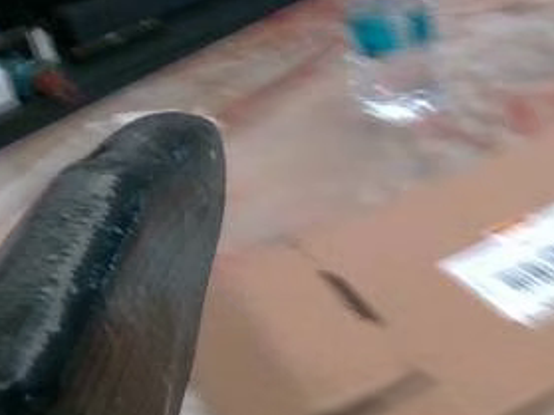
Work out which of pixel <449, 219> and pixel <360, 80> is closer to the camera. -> Pixel <449, 219>
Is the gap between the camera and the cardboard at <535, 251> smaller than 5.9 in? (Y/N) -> N
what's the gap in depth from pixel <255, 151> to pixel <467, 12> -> Approx. 5.9 in
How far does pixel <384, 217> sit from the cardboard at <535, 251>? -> Approx. 2.8 in
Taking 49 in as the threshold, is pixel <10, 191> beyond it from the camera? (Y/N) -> N
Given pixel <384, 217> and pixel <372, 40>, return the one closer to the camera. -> Pixel <384, 217>
